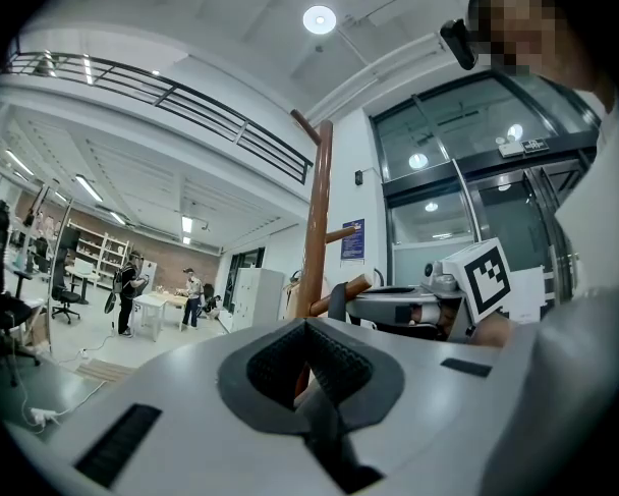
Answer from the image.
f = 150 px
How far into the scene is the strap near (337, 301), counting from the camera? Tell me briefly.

Looks like 0.17 m.

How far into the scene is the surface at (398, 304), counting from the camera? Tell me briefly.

Looks like 0.14 m.

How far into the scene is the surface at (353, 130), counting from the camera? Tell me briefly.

Looks like 2.23 m.

